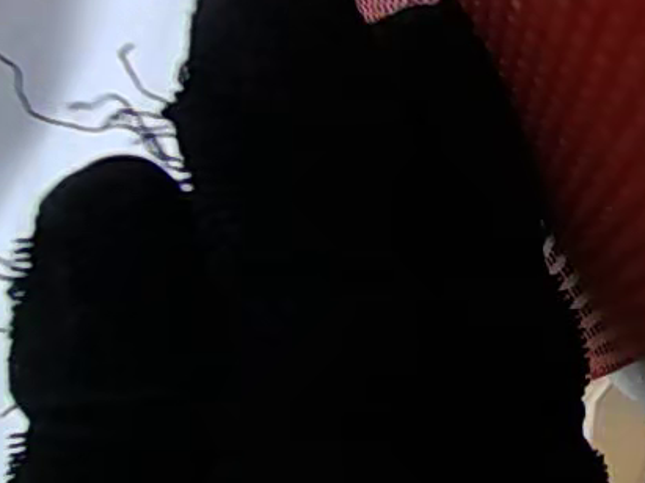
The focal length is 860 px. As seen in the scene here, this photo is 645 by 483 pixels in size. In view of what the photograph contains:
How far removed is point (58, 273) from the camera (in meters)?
0.10

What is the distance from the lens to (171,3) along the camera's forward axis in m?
0.25

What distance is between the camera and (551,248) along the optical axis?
104 millimetres

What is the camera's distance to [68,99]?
0.761 ft

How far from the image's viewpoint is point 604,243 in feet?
0.30

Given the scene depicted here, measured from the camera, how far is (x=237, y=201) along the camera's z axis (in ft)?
0.30

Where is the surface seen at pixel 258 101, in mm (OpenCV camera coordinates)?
(-6, -14, 91)

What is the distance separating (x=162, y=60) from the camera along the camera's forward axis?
0.26 metres

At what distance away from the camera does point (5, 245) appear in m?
0.24

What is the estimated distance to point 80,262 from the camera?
9.6 cm

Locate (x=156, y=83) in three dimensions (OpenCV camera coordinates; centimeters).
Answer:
(-4.3, -4.4, 25.6)

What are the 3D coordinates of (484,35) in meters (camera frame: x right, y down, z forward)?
(0.019, -0.025, 0.101)
